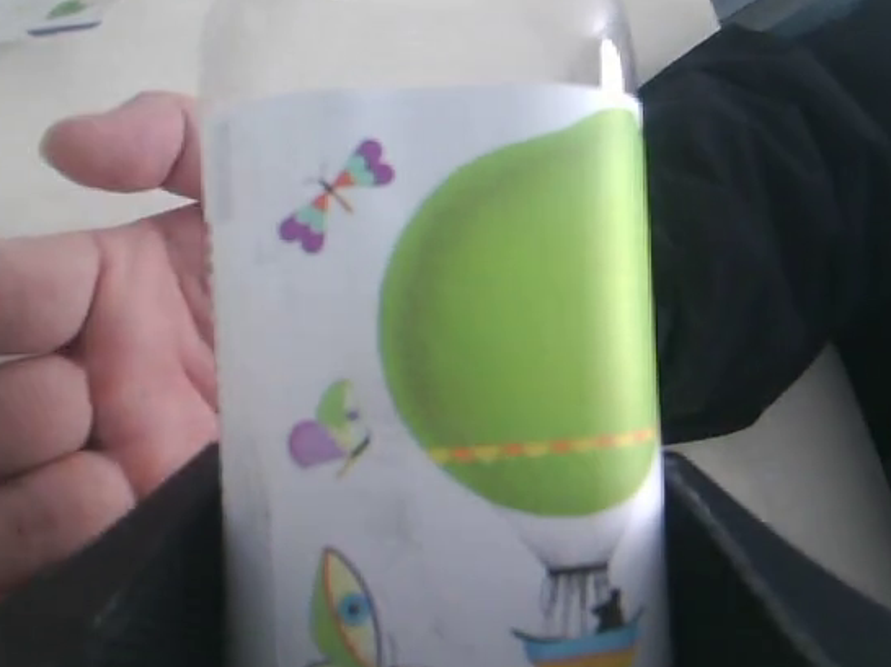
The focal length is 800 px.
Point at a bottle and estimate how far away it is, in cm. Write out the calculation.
Position in the image: (428, 211)
Edge pixels: (218, 337), (651, 317)
Size in pixels = √((651 − 218)² + (337 − 317)²) = 433 px
Actual size ≈ 5.4 cm
Distance = focal length × actual size ÷ size in pixels = 800 × 5.4 ÷ 433 = 10.0 cm
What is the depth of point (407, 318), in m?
0.090
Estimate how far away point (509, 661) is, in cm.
8.7
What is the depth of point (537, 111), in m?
0.094
